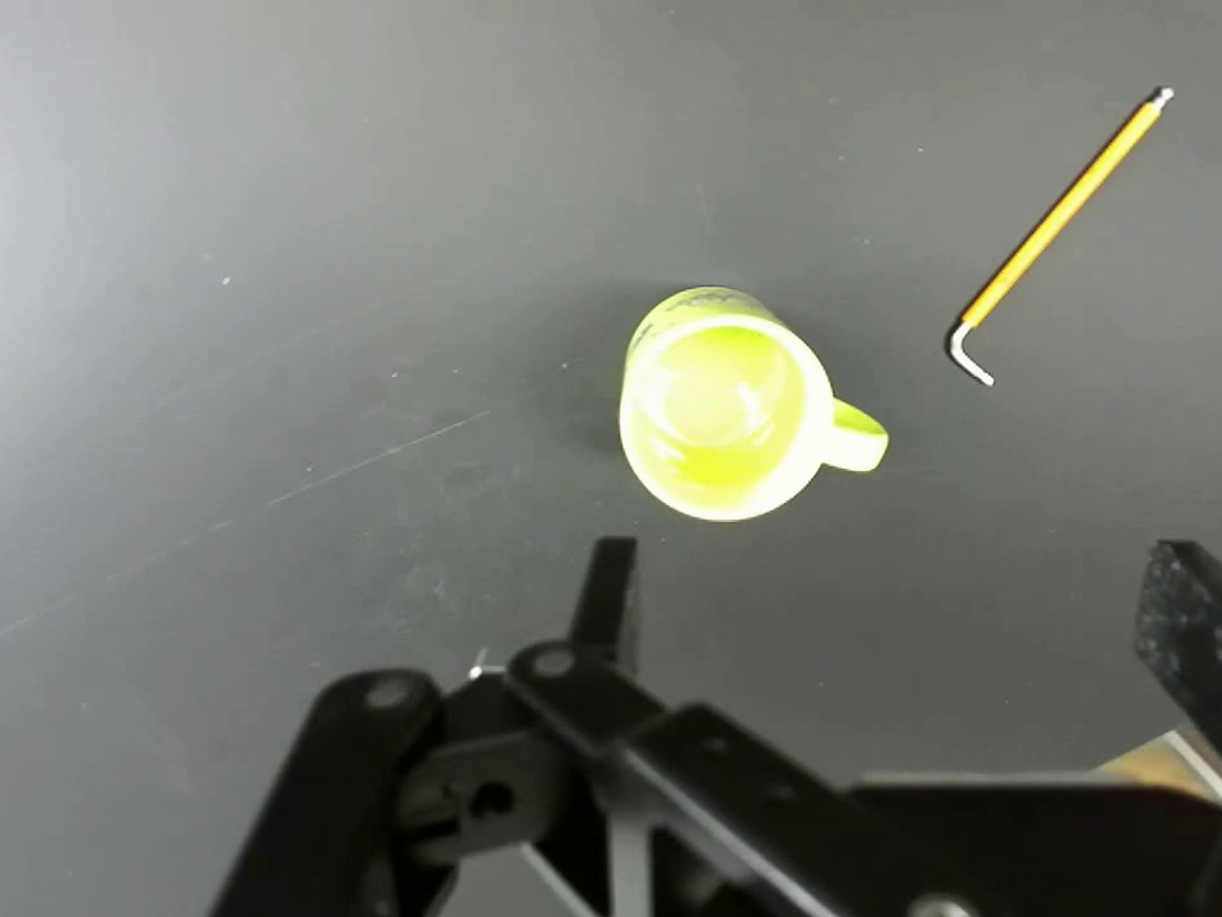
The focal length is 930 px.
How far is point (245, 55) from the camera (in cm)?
40.5
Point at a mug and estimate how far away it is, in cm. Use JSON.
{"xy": [723, 413], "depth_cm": 45.3}
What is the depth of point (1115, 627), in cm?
54.5
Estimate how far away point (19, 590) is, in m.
0.47
